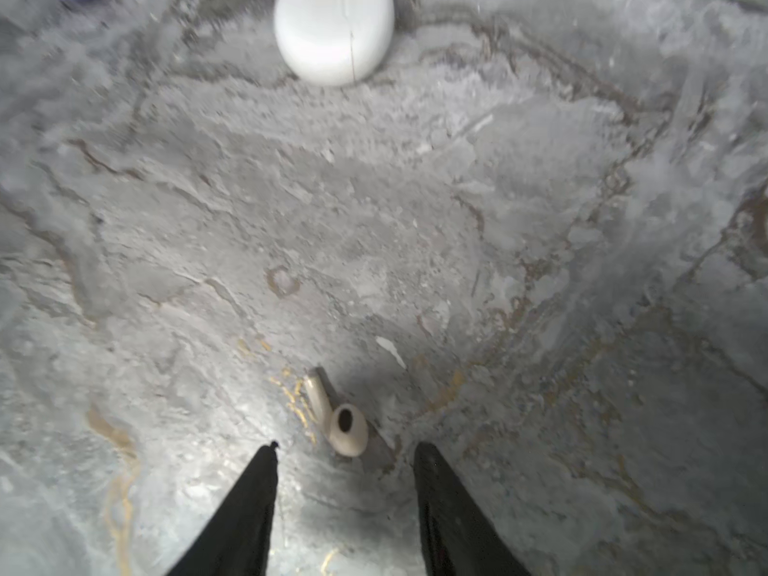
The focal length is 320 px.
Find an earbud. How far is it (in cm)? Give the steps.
Pixel: (342, 423)
Opposite edges: (307, 375), (363, 451)
Span in pixels = √((363 - 307)² + (451 - 375)²) = 94 px
Physical span ≈ 3.2 cm
Depth = focal length · physical span / span in pixels = 320 · 3.2 / 94 = 10.9 cm
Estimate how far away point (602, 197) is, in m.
0.125
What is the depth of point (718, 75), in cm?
12.6
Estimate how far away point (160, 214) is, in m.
0.143
